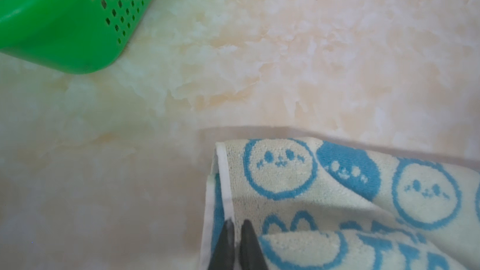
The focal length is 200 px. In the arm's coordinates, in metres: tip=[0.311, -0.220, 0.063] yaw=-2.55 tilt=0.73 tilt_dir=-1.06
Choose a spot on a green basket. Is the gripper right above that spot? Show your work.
Green basket: at (73, 23)
Spot straight below the gripper: (230, 217)
Offset right in the image: about -0.088 m
Offset up in the image: about 0.098 m
Image right, in the arm's axes = (cos(yaw), sin(yaw)) = (cos(-2.55), sin(-2.55)) = (-0.830, -0.558)
Image up, in the arm's axes = (-sin(yaw), cos(yaw)) = (0.558, -0.830)
Move = offset right * image right + offset up * image up = -0.088 * (-0.830, -0.558) + 0.098 * (0.558, -0.830) = (0.128, -0.032) m
New position = tip + move = (0.311, -0.220) + (0.128, -0.032) = (0.439, -0.252) m
Distance to move = sqrt(0.128^2 + (-0.032)^2) = 0.132 m
Lined up (within 0.02 m)? 0.132 >= 0.02, so no
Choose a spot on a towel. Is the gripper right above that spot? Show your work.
Towel: at (367, 222)
Spot straight below the gripper: (230, 217)
Offset right in the image: about 0.088 m
Offset up in the image: about -0.004 m
Image right, in the arm's axes = (cos(yaw), sin(yaw)) = (cos(-2.55), sin(-2.55)) = (-0.830, -0.558)
Image up, in the arm's axes = (-sin(yaw), cos(yaw)) = (0.558, -0.830)
Move = offset right * image right + offset up * image up = 0.088 * (-0.830, -0.558) + (-0.004) * (0.558, -0.830) = (-0.075, -0.046) m
New position = tip + move = (0.311, -0.220) + (-0.075, -0.046) = (0.236, -0.266) m
Distance to move = sqrt((-0.075)^2 + (-0.046)^2) = 0.088 m
Lined up (within 0.02 m)? 0.088 >= 0.02, so no
